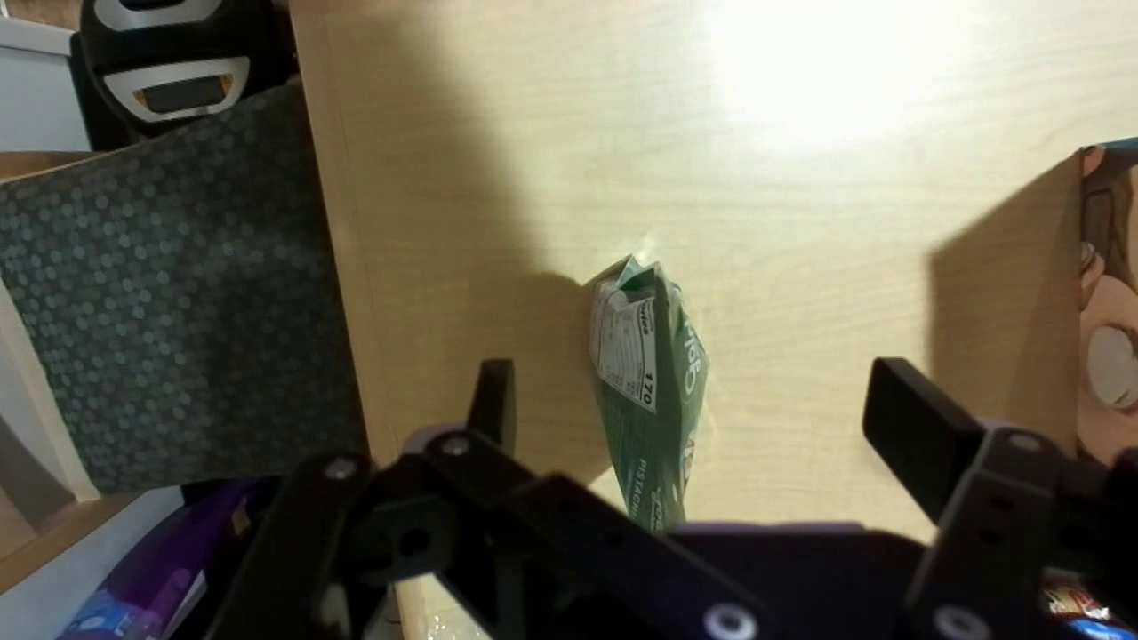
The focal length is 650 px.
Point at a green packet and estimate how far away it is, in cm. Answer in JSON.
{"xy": [645, 348], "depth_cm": 26.3}
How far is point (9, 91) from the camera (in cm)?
90.1
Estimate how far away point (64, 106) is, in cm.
99.1
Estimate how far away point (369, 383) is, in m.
0.415
